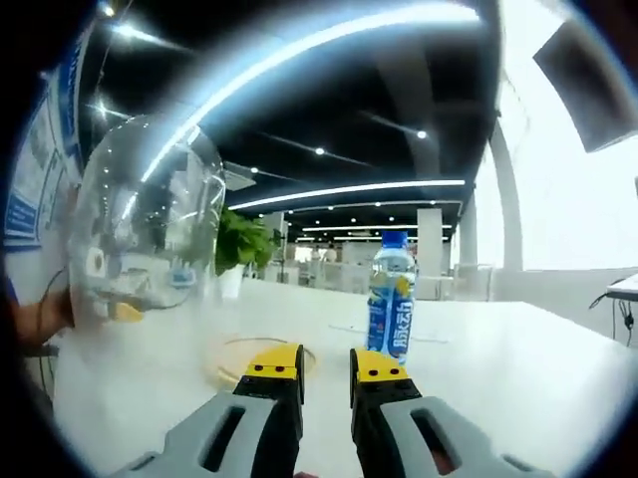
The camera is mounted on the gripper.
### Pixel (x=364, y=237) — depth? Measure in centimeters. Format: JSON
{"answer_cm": 491.8}

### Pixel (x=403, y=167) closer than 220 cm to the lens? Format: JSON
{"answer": false}

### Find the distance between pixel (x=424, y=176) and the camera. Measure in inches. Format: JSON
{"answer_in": 146.9}

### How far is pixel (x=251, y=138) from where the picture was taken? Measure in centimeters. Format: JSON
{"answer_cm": 296.5}

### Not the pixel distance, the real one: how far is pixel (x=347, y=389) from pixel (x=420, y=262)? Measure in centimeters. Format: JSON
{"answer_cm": 544.3}

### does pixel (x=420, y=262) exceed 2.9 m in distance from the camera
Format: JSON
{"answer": true}

